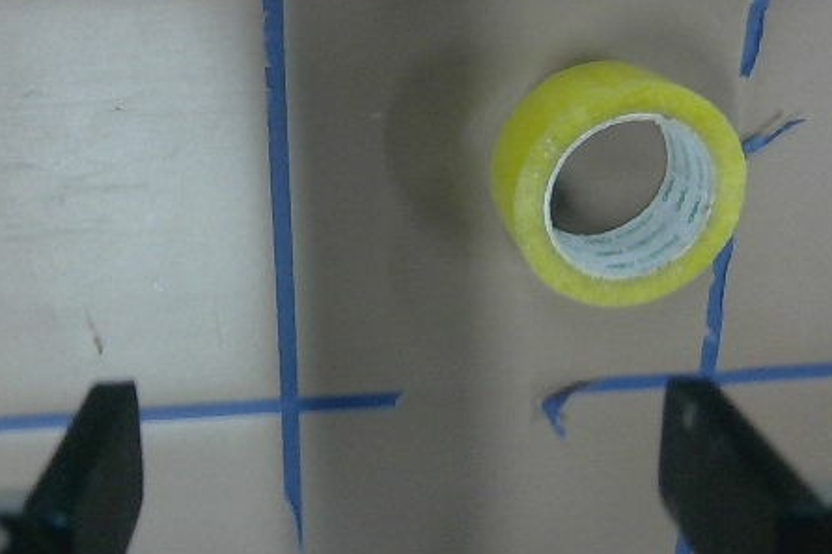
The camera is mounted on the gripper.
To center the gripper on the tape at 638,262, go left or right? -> Confirmed: right.
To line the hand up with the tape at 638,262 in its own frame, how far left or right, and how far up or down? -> Move 13.2cm right and 5.6cm down.
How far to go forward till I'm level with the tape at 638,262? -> Looks like 27.0cm.
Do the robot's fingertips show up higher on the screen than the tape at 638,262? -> No.
